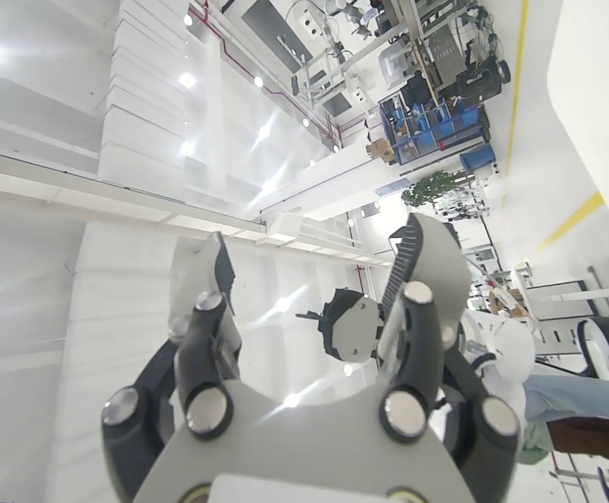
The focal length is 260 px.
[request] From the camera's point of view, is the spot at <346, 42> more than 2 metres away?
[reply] Yep
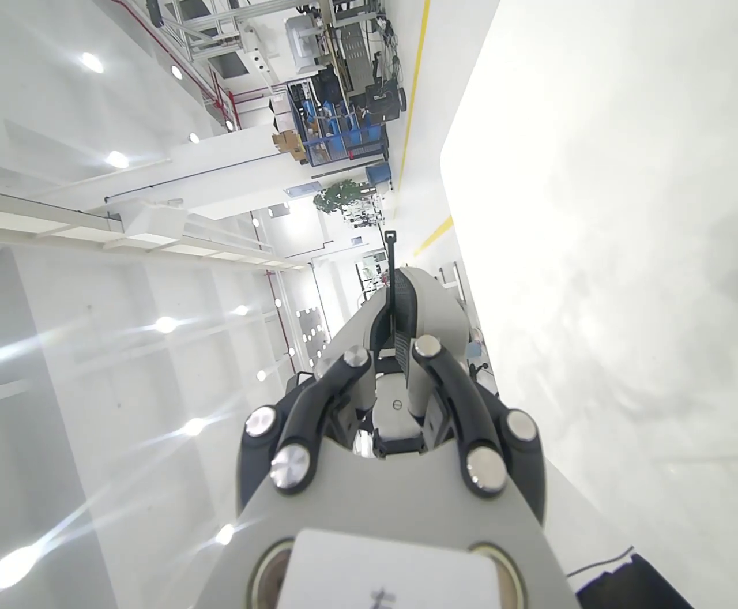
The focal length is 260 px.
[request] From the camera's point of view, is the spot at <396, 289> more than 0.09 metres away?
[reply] Yep
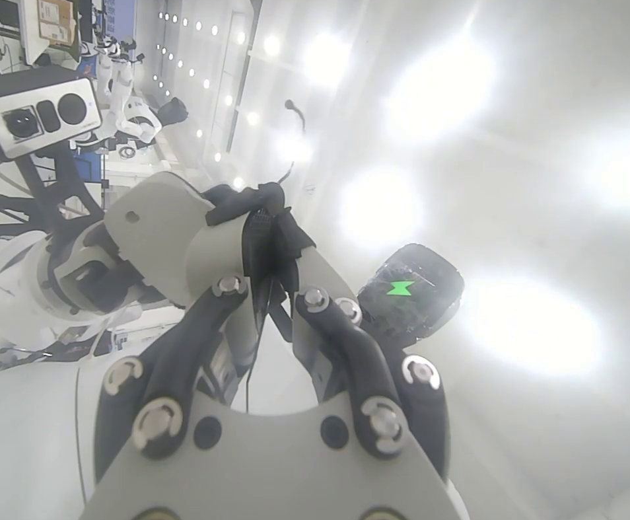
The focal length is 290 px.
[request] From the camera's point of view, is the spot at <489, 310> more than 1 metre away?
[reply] Yep
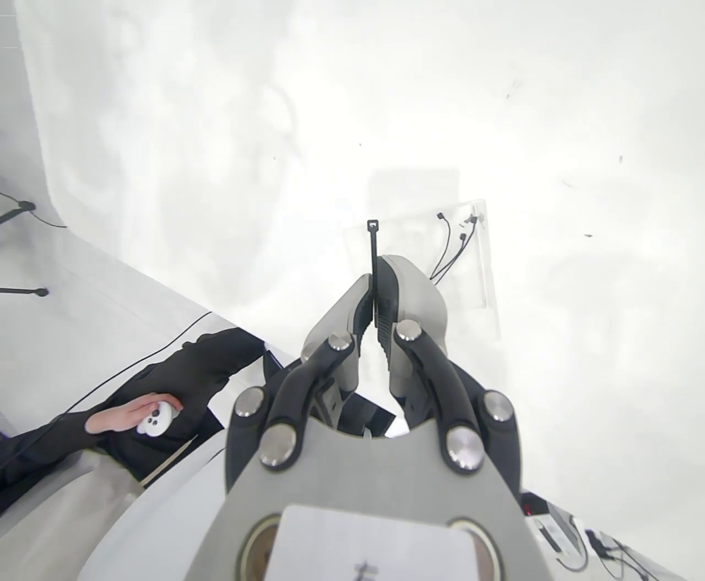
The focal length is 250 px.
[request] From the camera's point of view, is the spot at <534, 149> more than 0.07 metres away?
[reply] Yep
